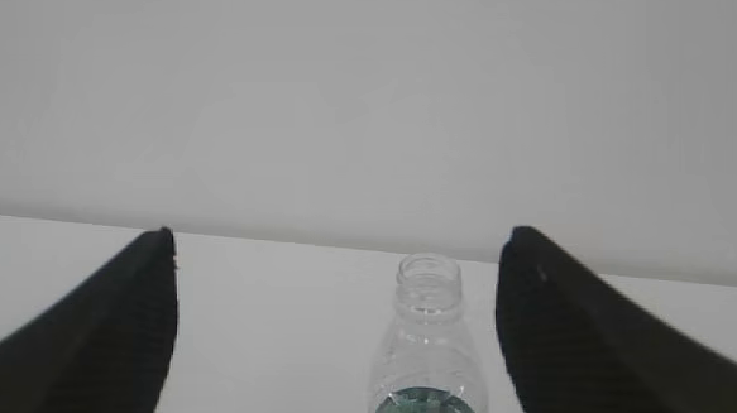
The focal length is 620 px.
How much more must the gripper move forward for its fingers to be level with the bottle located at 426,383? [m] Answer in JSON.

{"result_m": 0.104}

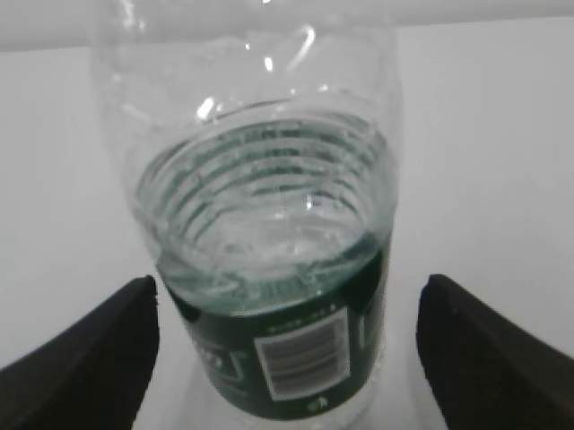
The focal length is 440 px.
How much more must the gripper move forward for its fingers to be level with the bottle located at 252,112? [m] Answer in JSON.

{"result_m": 0.187}

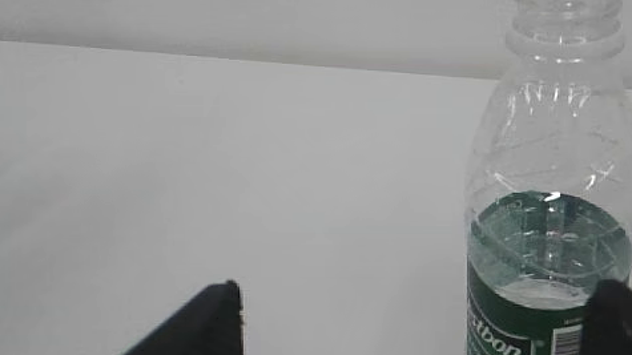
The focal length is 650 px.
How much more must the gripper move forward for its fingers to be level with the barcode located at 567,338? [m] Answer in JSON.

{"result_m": 0.072}

